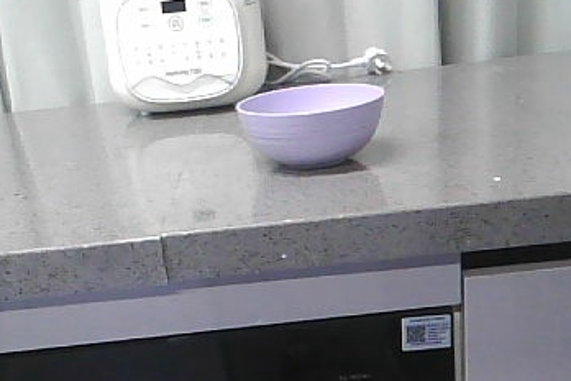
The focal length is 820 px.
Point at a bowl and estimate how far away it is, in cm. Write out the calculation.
Location: (312, 125)
Endpoints: (242, 126), (376, 126)
Span in pixels = 376 - 242 = 134 px
Actual span ≈ 11.8 cm
Depth = focal length · actual span / span in pixels = 820 · 11.8 / 134 = 72.2 cm
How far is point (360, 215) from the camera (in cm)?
60.5
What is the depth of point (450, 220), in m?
0.607
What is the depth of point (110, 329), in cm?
65.2
